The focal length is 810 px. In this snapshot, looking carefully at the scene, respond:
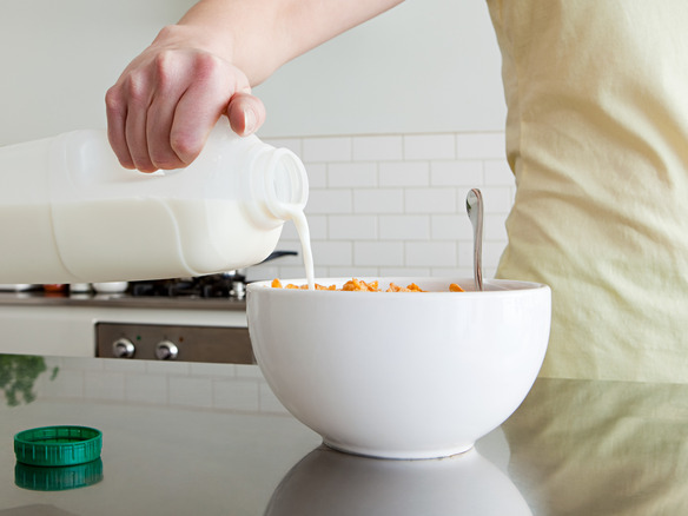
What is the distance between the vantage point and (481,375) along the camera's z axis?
0.48 metres

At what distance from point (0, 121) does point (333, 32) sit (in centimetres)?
228

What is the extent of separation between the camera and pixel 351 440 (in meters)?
0.48

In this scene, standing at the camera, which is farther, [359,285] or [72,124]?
[72,124]

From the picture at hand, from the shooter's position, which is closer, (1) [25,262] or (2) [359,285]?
(2) [359,285]

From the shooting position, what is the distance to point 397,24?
254cm

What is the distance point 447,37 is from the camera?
252cm

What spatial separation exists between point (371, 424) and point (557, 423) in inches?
7.3

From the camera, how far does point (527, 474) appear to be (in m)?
0.46

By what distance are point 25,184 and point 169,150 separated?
0.70 feet

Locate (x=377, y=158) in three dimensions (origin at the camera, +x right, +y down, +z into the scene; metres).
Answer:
(0.11, -0.31, 2.58)

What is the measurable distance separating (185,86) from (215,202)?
131 mm

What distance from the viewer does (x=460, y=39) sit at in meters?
2.51

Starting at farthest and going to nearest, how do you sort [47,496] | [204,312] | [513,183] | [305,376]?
[513,183]
[204,312]
[305,376]
[47,496]

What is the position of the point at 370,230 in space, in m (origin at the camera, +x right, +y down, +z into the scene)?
(0.08, -0.09, 2.59)

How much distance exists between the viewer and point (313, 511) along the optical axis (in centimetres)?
38

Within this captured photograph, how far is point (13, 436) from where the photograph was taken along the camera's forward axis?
522mm

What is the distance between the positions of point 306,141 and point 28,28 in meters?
1.09

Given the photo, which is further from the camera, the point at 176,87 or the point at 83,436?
the point at 176,87

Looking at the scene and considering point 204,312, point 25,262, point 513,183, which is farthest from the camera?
point 513,183

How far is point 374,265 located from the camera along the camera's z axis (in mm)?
2593

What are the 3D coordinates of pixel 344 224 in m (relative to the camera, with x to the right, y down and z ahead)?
(0.00, -0.11, 2.61)

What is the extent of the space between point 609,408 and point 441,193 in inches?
76.0
